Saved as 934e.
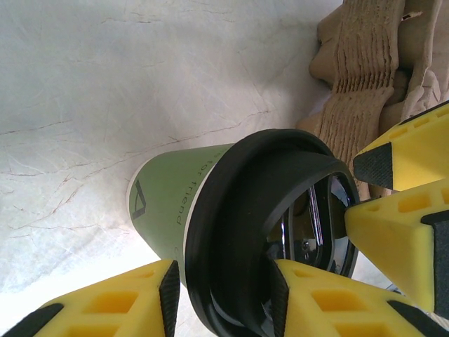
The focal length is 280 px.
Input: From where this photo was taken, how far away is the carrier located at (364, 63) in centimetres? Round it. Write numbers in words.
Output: twenty-two centimetres
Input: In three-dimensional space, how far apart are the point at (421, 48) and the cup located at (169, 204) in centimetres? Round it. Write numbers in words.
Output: twenty-one centimetres
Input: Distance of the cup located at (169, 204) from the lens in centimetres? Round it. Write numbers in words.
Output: twelve centimetres
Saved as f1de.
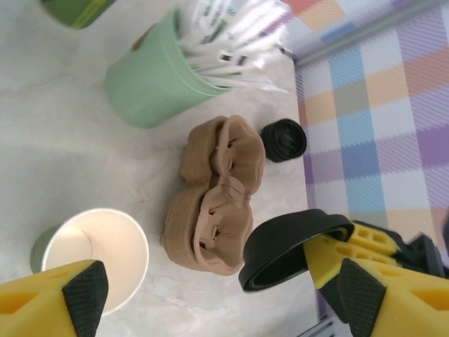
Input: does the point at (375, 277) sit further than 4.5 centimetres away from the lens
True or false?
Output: true
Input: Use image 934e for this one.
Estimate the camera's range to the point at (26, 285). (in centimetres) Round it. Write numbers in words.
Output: fifteen centimetres
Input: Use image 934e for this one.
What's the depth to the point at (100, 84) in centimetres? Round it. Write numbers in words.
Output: sixteen centimetres
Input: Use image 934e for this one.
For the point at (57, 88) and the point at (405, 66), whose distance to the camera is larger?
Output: the point at (405, 66)
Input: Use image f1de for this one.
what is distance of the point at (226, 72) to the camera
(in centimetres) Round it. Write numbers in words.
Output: thirty-two centimetres
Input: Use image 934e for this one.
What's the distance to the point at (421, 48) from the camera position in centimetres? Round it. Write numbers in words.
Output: nineteen centimetres
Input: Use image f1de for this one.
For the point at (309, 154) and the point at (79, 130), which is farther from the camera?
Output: the point at (309, 154)
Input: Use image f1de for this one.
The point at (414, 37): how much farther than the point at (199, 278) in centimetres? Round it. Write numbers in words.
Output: twenty-three centimetres
